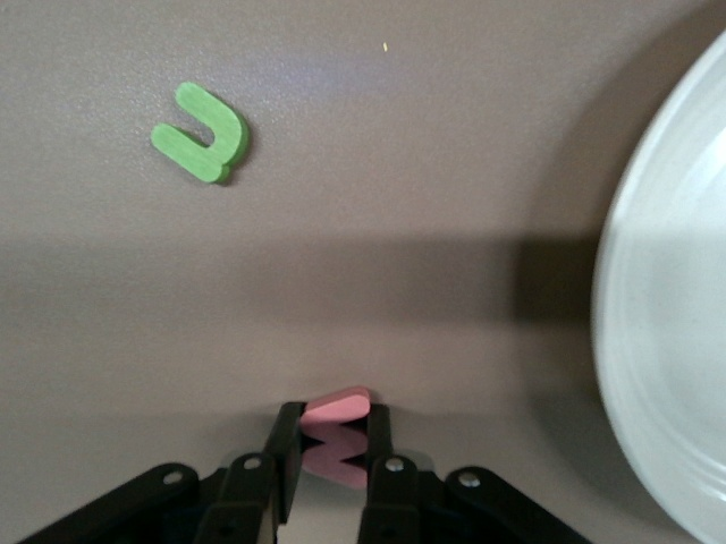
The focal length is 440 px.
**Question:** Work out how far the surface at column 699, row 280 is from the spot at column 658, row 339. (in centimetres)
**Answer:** 2.3

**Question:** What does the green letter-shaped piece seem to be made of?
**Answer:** It seems to be made of foam, though it could be painted wood.

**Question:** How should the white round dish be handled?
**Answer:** Hold it gently by the rim and keep it level so it doesn't tip or get knocked.

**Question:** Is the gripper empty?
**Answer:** No, it has a pink piece between its fingers.

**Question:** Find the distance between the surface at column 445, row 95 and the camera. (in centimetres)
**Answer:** 13.6

